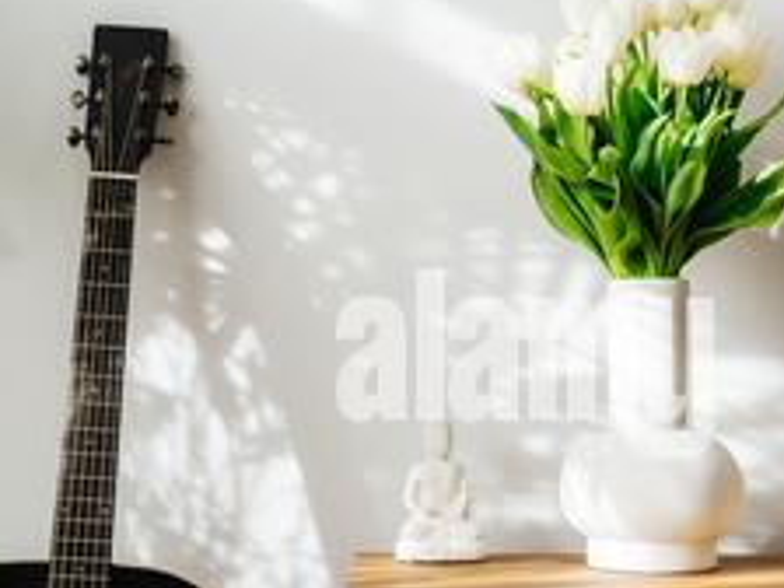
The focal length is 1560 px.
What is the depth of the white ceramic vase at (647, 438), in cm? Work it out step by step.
Edge pixels: (651, 279), (651, 573)
Real size ≈ 33.5 cm
Apparent size = 573 − 279 = 294 px
Depth = focal length × real size / apparent size = 1560 × 33.5 / 294 = 177.8 cm
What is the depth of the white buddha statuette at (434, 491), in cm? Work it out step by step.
Edge pixels: (444, 418), (444, 563)
Real size ≈ 17.0 cm
Apparent size = 563 − 418 = 145 px
Depth = focal length × real size / apparent size = 1560 × 17.0 / 145 = 182.9 cm
